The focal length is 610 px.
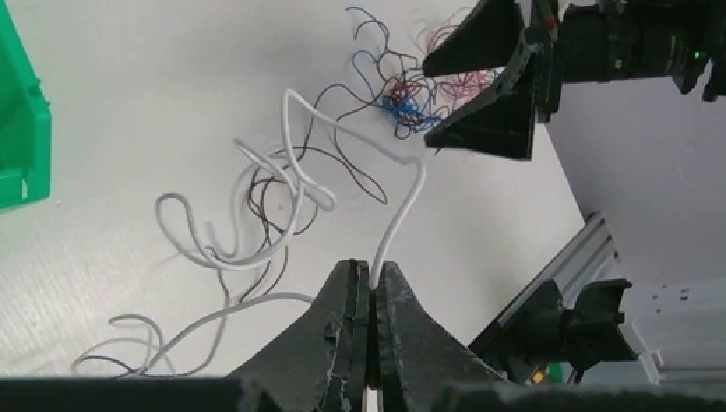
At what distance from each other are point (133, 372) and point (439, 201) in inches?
15.02

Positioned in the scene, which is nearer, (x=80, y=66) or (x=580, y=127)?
(x=80, y=66)

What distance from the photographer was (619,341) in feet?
2.09

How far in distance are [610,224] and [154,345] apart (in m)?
0.76

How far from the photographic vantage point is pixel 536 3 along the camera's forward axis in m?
0.40

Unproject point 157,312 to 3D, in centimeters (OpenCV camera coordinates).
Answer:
(-15.6, 8.1, 46.1)

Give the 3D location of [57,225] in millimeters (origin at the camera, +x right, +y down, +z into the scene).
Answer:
(-214, 14, 427)

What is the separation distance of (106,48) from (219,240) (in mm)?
177

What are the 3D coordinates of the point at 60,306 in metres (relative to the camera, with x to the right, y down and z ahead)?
(-0.207, 0.069, 0.417)

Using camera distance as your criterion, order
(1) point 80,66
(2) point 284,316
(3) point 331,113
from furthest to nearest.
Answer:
(3) point 331,113, (2) point 284,316, (1) point 80,66

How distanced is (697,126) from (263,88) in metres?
0.62

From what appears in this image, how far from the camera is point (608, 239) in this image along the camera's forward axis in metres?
0.97

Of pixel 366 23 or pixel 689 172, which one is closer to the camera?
pixel 366 23

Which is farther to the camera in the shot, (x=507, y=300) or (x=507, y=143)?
(x=507, y=300)

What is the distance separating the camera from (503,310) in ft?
2.42

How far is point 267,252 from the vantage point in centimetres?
52.9

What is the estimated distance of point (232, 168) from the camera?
1.734 ft

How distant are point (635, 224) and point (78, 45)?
2.695 ft

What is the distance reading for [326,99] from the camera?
0.62 m

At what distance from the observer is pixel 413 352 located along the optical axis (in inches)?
3.37

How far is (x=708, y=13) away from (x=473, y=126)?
17.3 centimetres

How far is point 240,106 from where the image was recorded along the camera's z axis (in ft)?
1.79

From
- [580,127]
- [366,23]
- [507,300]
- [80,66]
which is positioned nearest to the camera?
[80,66]
